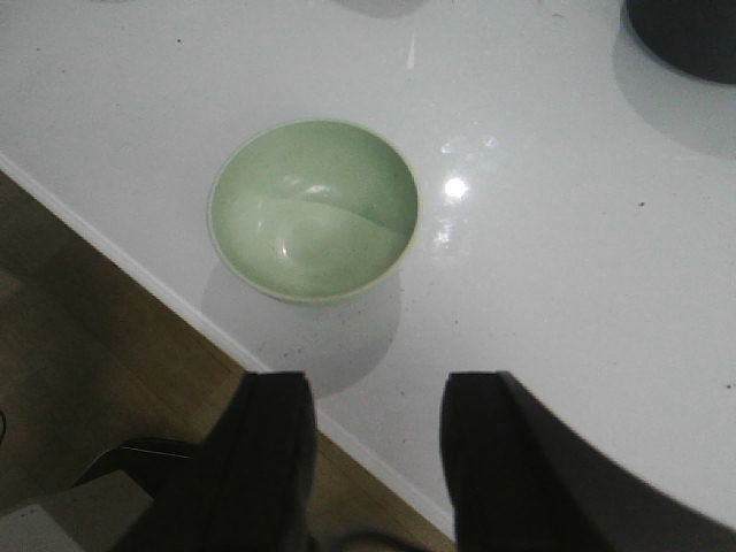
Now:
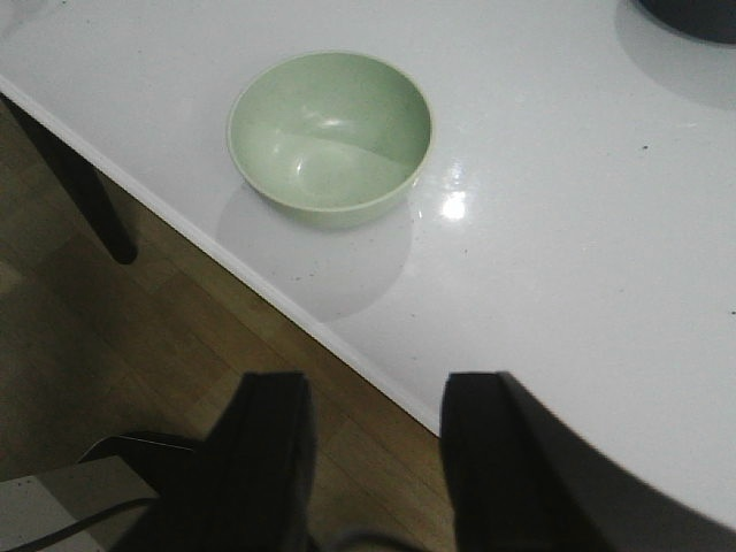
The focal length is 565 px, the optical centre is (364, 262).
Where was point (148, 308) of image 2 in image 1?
[148, 313]
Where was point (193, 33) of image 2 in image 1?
[175, 82]
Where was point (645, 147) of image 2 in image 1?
[642, 204]
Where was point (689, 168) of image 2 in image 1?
[686, 226]
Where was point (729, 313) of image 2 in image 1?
[725, 386]
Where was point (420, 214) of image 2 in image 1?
[409, 282]
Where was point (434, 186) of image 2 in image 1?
[423, 251]
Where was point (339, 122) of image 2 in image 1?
[325, 187]
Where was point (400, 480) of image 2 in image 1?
hidden
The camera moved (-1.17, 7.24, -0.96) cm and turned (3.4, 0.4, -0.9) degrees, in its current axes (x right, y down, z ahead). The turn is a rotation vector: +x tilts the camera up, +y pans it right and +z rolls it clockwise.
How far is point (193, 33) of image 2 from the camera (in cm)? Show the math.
In image 1: (175, 82)
Lens distortion: small
Corrected for the turn = (175, 82) rotated by (-3.4, -0.4, 0.9) degrees = (176, 115)
Parallax in y = 115 − 33 = 82 px
Pixels from centre = 115 − 262 = -147 px
Depth = (focal length × move down − pixels from centre × move ahead) / parallax = (565 × 7.24 − (-147) × (-0.96)) / 82 = (4090.6 − 141.12) / 82 = 3949.48 / 82 = 48.2 cm
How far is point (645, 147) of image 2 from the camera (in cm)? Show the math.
In image 1: (642, 204)
Lens distortion: small
Corrected for the turn = (642, 204) rotated by (-3.4, -0.4, 0.9) degrees = (637, 242)
Parallax in y = 242 − 147 = 95 px
Pixels from centre = 242 − 262 = -20 px
Depth = (focal length × move down − pixels from centre × move ahead) / parallax = (565 × 7.24 − (-20) × (-0.96)) / 95 = (4090.6 − 19.2) / 95 = 4071.4 / 95 = 42.9 cm
